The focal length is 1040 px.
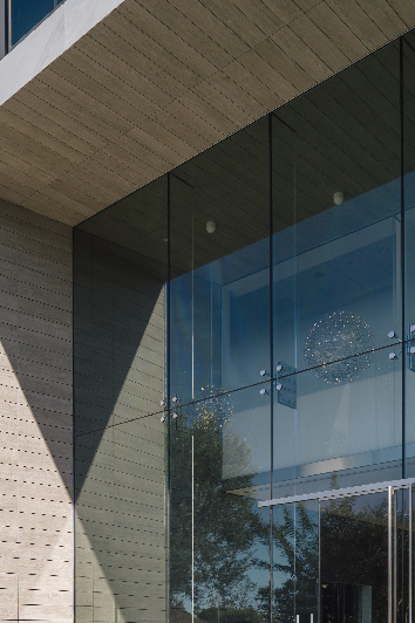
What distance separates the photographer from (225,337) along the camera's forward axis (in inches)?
514

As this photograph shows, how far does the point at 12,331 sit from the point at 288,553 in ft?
18.4

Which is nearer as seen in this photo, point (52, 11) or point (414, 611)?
point (414, 611)

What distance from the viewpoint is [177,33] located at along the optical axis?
10843 millimetres

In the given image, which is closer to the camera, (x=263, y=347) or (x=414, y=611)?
(x=414, y=611)

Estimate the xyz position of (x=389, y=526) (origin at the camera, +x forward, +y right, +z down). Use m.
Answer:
(10.30, 1.79, 2.11)

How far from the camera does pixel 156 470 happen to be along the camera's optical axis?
1392cm

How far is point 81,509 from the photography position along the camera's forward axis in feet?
50.3

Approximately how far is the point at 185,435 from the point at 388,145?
467 cm

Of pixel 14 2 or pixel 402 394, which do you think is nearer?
pixel 402 394

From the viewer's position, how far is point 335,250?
38.2 ft

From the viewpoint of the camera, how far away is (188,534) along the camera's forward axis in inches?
521

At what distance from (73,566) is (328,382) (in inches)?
226

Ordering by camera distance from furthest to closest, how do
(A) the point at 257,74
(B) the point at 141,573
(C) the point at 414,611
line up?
(B) the point at 141,573 > (A) the point at 257,74 > (C) the point at 414,611

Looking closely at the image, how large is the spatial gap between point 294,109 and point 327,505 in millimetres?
4649

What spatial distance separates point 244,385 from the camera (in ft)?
41.4

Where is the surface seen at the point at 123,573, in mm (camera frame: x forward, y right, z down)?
(14316, -1149, 3580)

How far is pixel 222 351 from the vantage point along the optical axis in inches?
515

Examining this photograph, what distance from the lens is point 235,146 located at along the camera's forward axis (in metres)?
13.3

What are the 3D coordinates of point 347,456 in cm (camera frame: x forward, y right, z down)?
(1100, 147, 152)

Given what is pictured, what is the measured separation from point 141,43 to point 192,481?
5.55m

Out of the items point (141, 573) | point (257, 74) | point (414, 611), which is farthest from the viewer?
point (141, 573)

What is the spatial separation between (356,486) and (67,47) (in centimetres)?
568
